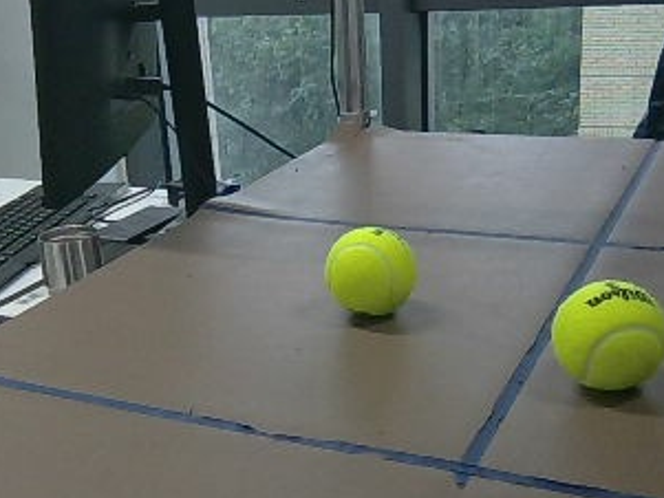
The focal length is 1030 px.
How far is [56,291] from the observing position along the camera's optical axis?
0.943m

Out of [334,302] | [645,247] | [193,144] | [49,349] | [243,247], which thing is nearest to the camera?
[49,349]

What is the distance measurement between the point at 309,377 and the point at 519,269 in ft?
0.844

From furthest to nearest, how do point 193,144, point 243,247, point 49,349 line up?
1. point 193,144
2. point 243,247
3. point 49,349

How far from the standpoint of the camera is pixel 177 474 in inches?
22.41

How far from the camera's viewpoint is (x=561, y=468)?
0.559 metres

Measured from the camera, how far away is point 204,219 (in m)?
1.055

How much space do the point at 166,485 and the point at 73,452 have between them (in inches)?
2.98

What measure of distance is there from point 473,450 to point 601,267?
1.072ft

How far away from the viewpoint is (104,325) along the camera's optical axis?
2.587 ft

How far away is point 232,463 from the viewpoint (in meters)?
0.578

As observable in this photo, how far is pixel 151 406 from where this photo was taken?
0.652 meters

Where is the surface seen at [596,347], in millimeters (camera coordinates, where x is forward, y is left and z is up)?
(618, -157, -59)

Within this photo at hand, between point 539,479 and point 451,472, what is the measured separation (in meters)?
0.047

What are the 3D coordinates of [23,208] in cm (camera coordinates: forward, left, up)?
(141.3, 43.0, 5.7)

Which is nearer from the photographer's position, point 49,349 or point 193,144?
point 49,349

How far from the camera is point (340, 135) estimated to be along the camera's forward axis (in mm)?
1364

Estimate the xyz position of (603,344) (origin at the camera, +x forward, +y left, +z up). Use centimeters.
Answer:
(61.6, -16.0, -5.7)

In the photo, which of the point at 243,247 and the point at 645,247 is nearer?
the point at 645,247

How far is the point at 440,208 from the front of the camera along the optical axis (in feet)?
3.423

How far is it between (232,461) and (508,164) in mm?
710

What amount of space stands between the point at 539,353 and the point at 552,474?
0.159m
